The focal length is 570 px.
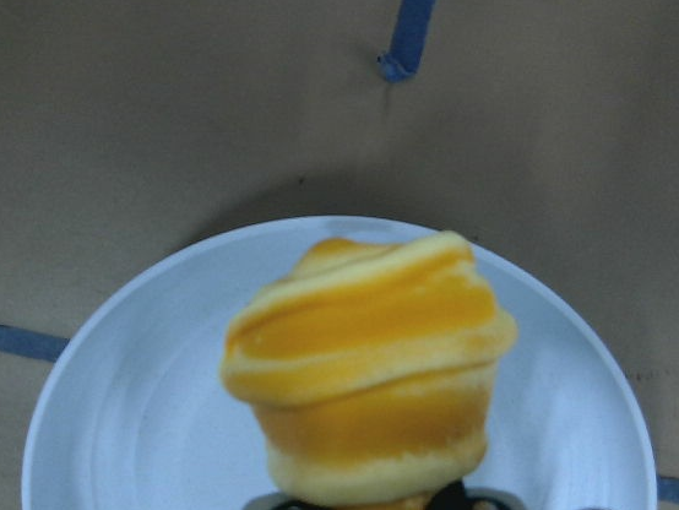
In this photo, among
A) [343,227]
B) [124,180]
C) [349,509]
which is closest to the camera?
[349,509]

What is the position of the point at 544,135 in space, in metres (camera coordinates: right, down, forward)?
(0.064, -0.037, 0.179)

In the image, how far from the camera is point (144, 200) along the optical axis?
0.19 metres

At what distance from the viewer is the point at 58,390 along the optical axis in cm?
16.9

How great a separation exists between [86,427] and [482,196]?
0.485ft

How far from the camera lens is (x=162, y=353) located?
18.5 centimetres

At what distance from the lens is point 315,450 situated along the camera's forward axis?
0.385 ft

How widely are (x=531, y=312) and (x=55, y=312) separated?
15.7cm

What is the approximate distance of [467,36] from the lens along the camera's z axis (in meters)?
0.17

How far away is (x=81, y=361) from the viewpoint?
0.17 meters

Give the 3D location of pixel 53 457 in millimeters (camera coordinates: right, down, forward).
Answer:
(-91, 64, 178)

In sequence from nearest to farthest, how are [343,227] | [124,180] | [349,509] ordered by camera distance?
[349,509] → [343,227] → [124,180]

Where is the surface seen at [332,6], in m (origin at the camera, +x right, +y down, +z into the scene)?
(-0.002, -0.075, 0.173)

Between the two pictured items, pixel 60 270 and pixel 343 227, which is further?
pixel 60 270

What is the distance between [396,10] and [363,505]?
5.43 inches

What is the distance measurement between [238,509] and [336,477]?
9.9 centimetres

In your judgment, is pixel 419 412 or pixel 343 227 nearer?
pixel 419 412

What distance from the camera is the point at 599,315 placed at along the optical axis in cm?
19.0

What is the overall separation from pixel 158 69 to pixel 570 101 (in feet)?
0.42

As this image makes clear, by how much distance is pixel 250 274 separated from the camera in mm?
172

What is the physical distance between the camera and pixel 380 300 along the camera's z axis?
0.411 ft

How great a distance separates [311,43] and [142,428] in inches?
5.43

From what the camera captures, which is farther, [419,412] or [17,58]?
[17,58]
